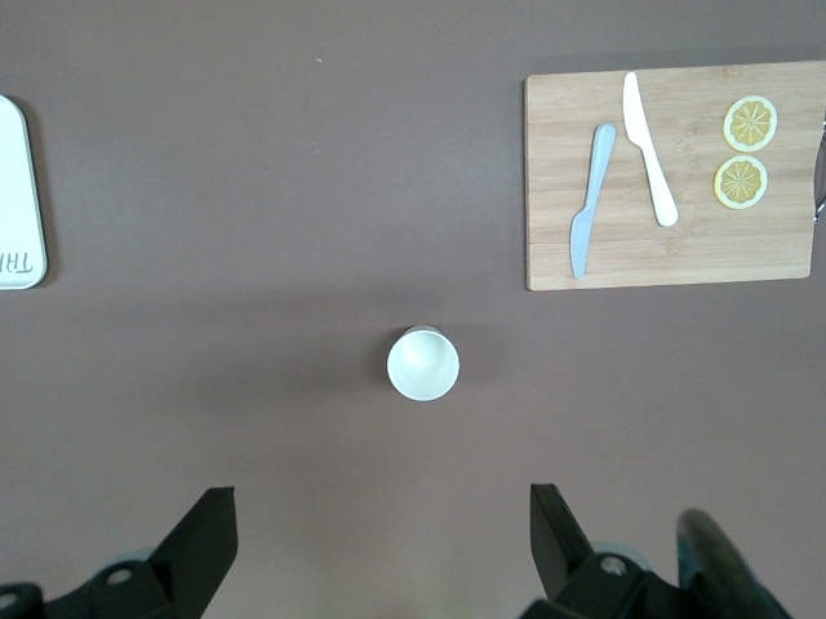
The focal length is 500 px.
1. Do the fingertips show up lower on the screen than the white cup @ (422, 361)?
yes
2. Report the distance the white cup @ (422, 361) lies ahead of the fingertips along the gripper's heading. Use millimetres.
427 millimetres
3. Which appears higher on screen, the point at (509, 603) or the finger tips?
the finger tips
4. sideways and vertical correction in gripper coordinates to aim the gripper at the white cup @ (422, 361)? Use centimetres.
2.3 centimetres right and 5.0 centimetres down
